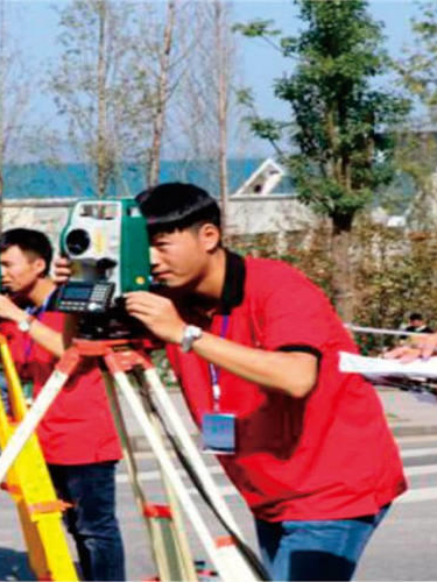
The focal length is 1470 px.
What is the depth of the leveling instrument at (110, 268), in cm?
388.9
